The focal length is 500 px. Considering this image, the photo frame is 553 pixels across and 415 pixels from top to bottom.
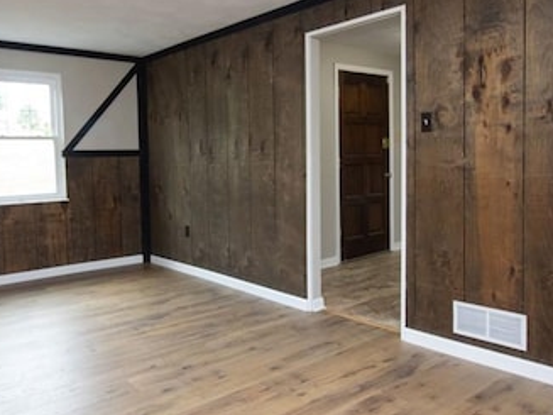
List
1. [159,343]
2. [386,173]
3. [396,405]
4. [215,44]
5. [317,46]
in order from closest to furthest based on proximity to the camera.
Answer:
1. [396,405]
2. [159,343]
3. [317,46]
4. [215,44]
5. [386,173]

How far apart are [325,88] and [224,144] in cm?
142

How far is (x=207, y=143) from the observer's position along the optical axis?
5.12 m

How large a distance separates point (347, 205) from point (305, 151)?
6.37 ft

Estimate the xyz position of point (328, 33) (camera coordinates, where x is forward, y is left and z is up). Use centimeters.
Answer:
(392, -39, 135)

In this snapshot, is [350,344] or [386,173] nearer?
[350,344]

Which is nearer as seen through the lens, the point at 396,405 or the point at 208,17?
the point at 396,405

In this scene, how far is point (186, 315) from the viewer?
160 inches

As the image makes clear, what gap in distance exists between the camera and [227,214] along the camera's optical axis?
497 cm

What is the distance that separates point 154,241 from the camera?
604 centimetres

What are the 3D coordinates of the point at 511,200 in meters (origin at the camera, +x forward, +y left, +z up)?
(3.03, -1.31, 0.04)

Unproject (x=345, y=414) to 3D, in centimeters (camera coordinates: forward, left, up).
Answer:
(258, -33, -102)

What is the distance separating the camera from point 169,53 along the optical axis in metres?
5.47

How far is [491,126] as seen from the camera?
3.07 m

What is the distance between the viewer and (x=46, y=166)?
207 inches

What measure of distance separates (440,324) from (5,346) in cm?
291

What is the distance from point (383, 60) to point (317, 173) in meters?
2.70

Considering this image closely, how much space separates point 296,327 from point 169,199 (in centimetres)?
254

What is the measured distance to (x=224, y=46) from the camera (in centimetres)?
479

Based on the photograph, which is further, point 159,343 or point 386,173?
point 386,173

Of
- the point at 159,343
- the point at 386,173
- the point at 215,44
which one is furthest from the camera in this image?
the point at 386,173

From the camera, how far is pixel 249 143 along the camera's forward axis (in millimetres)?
4658

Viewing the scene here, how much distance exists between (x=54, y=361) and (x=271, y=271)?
6.67ft
